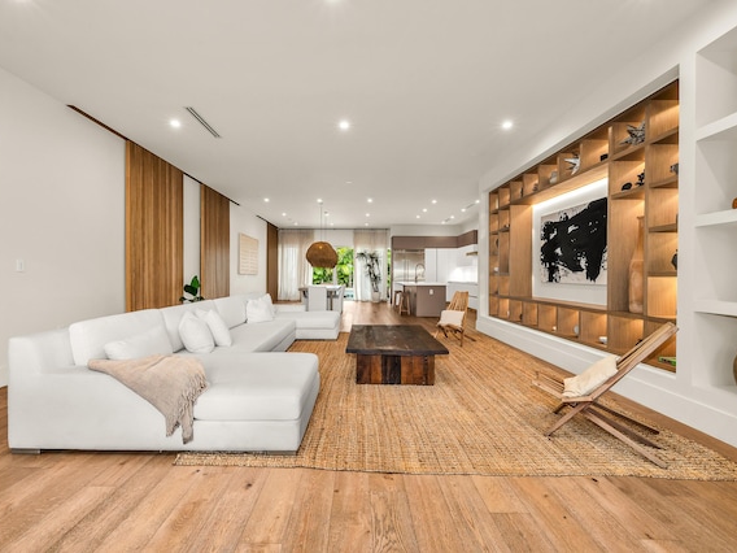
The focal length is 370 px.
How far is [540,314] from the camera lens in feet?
17.2

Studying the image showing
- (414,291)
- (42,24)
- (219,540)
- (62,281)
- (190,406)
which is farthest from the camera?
(414,291)

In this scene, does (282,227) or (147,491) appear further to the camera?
(282,227)

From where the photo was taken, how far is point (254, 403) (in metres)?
2.14

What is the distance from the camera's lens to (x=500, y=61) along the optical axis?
10.6 ft

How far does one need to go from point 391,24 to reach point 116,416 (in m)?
3.16

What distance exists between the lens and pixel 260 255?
11475 mm

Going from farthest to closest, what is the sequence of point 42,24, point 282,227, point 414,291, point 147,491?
point 282,227, point 414,291, point 42,24, point 147,491

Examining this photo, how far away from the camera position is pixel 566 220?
5.08 metres

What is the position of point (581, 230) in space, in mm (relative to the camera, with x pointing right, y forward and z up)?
(2644, 4750, 573)

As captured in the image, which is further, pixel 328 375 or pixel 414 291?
pixel 414 291

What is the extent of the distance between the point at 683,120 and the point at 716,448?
2.29m

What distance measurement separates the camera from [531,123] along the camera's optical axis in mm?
4594

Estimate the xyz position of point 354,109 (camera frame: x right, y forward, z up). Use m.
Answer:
(-0.16, 4.06, 1.82)

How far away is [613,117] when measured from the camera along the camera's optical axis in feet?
12.3

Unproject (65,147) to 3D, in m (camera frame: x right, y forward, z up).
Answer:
(-3.34, 3.97, 1.42)

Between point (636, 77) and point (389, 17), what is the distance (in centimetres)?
223

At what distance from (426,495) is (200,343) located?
2.33 meters

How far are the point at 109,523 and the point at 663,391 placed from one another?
3706 millimetres

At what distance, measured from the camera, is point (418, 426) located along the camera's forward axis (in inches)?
105

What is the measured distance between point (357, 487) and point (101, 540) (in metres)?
1.10

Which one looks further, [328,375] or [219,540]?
[328,375]

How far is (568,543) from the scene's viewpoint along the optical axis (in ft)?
5.03
